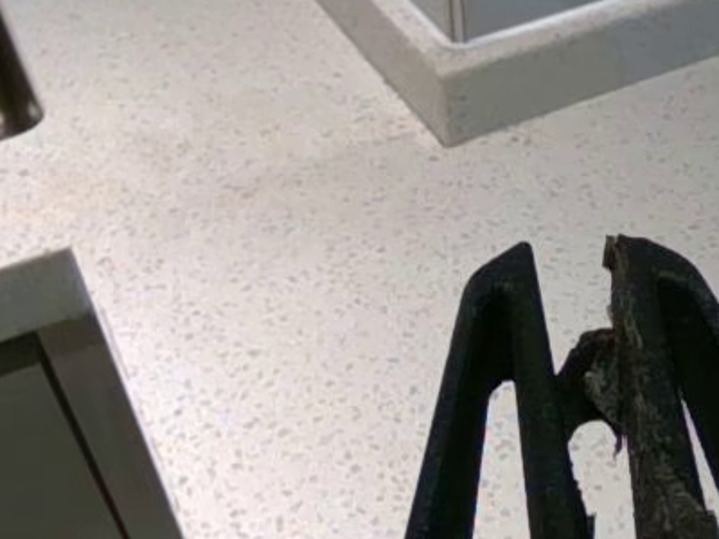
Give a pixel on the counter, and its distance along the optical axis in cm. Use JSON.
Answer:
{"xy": [360, 108], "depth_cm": 58.8}

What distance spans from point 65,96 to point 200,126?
0.082 meters

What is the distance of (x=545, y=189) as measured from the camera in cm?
52.4

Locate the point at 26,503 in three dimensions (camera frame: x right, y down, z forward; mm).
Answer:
(-174, 125, 636)

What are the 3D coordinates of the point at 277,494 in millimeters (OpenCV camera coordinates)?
(-28, 80, 414)

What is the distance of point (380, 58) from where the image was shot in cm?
60.2

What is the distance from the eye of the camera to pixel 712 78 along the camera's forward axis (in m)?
0.576

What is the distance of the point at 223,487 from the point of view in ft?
1.378

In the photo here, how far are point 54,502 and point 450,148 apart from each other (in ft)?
0.952

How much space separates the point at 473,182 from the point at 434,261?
0.055 m

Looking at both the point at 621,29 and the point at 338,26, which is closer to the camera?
the point at 621,29

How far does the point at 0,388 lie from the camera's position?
0.584m

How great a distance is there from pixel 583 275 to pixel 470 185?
0.080 m

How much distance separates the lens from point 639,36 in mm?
566

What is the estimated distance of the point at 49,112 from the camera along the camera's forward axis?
24.21 inches

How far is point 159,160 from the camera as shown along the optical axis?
574 mm
